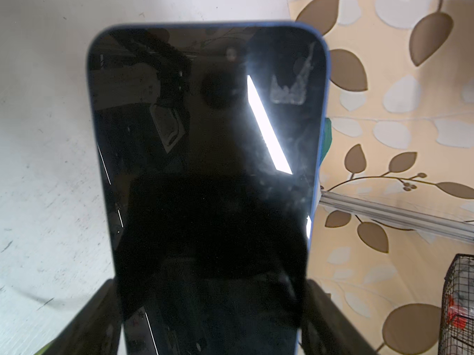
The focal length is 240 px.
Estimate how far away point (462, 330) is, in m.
0.423
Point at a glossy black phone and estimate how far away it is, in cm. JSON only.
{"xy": [208, 98], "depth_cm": 7.6}
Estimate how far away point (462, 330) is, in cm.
42.3
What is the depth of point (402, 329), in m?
0.538
